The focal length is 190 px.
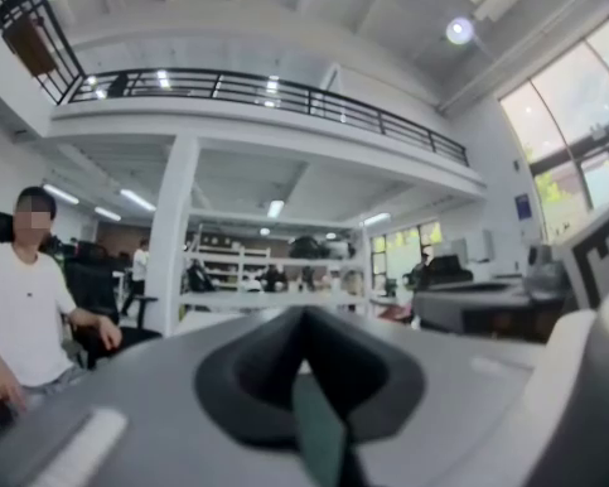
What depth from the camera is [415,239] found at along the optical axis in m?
5.347

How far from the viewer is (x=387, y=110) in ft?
9.399

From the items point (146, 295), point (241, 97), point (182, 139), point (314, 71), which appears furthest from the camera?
point (314, 71)

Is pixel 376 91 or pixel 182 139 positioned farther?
pixel 376 91

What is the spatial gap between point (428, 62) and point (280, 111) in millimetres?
4400

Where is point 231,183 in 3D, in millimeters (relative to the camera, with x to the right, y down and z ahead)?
(-1365, -1089, 3265)

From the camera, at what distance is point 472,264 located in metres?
3.186

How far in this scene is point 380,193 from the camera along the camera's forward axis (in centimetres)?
375.8

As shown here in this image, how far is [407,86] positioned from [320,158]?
335.7 centimetres

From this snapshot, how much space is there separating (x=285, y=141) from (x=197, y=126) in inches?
38.17

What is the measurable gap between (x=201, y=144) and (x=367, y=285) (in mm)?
2384

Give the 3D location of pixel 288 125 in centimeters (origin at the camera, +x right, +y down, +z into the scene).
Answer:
(-17.9, -128.5, 182.4)

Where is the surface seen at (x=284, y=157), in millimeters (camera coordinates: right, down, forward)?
(-233, -990, 2027)

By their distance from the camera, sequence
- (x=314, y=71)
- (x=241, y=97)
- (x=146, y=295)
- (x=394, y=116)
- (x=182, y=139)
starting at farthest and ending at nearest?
(x=314, y=71) > (x=394, y=116) > (x=241, y=97) > (x=182, y=139) > (x=146, y=295)

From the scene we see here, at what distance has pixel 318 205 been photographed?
175.73 inches

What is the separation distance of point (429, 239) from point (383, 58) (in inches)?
188.55

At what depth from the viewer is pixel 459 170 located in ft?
8.751

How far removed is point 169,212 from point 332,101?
274.5cm

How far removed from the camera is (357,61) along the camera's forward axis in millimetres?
2615

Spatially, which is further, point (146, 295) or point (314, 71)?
point (314, 71)

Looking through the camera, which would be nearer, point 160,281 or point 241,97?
point 160,281

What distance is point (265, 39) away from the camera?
223.7 cm

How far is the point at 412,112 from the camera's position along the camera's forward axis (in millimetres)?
3100
